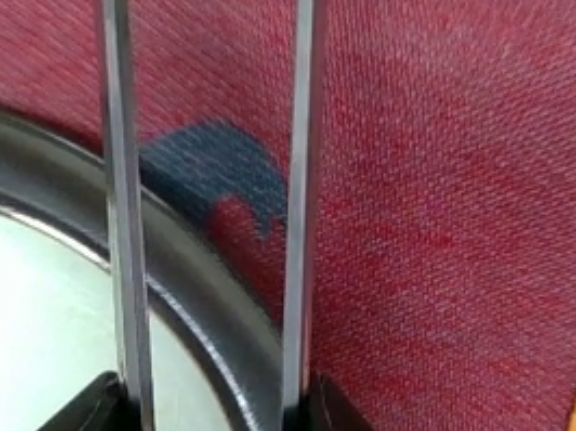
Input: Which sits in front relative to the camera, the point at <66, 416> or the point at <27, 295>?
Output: The point at <66, 416>.
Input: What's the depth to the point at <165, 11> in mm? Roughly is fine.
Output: 202 mm.
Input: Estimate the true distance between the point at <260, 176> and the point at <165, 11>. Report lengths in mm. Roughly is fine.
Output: 44 mm.
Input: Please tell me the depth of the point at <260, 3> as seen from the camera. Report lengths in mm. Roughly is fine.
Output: 201 mm.
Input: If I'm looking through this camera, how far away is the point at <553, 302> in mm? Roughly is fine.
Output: 212 mm.
